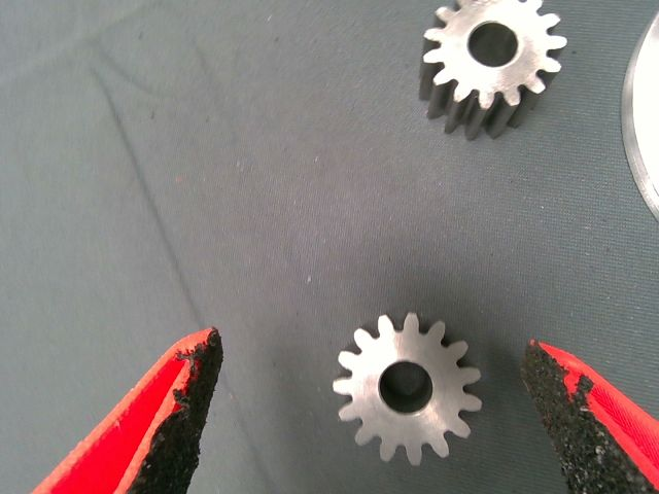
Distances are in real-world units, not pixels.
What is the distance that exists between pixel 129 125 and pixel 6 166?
5.6 cm

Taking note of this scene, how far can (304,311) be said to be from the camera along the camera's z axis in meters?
0.141

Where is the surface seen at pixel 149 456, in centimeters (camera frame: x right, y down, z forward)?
(-2.9, 3.2, 6.1)

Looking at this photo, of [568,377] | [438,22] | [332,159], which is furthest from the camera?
[332,159]

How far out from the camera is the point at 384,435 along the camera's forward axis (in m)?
0.115

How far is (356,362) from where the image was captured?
122 mm

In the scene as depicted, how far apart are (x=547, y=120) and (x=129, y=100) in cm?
15.9

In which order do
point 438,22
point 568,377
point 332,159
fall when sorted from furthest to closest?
point 332,159
point 438,22
point 568,377

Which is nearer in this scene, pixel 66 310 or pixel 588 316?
pixel 588 316

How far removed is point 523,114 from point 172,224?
130mm

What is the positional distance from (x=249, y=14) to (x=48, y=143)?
0.098 metres

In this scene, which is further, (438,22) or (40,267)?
(40,267)

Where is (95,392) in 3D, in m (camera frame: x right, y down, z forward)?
(-0.091, 0.053, 0.149)

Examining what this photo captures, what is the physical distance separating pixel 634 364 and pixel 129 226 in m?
0.183

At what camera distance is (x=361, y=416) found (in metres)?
0.118

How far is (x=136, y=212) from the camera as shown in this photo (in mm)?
154

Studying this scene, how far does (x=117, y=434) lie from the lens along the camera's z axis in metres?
0.063

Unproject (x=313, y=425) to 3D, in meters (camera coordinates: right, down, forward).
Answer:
(-0.008, 0.060, 0.136)

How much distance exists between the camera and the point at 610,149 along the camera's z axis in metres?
0.133

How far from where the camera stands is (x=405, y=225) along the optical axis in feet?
0.460

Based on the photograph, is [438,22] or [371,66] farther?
[371,66]

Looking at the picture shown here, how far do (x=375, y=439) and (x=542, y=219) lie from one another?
3.65 inches

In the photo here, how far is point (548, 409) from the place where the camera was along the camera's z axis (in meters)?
0.085
